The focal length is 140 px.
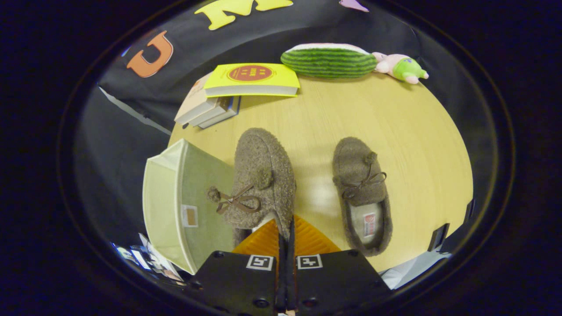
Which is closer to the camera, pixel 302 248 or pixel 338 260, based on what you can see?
pixel 338 260

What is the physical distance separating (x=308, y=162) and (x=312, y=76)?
13.06 inches

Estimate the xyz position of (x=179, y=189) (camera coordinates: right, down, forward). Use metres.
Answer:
(-0.157, 0.044, 0.167)

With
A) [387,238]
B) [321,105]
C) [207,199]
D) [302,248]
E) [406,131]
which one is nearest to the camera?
[302,248]

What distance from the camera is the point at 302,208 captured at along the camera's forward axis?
0.865 ft

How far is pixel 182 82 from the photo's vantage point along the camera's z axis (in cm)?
47.4

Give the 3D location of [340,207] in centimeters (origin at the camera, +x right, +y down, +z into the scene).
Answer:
(10.1, 9.3, 24.4)

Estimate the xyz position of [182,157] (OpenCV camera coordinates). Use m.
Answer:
(-0.163, -0.012, 0.186)

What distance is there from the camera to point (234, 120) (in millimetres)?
422

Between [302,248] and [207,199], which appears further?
[207,199]

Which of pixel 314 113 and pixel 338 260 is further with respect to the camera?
pixel 314 113

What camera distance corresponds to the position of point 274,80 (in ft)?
1.131

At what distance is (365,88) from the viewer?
332 mm

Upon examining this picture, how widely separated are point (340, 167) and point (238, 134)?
306 millimetres

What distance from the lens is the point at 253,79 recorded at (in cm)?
33.2

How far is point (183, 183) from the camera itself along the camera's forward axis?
17.7 cm

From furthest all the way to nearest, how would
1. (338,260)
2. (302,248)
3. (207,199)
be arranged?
(207,199) → (302,248) → (338,260)

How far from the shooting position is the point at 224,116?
42.0 cm

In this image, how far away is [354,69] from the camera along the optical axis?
0.287m

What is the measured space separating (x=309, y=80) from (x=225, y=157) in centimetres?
38.8

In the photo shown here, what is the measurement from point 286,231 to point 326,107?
346 mm

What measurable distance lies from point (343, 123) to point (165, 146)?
3.524 ft

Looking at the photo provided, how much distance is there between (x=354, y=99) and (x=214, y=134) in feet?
1.464
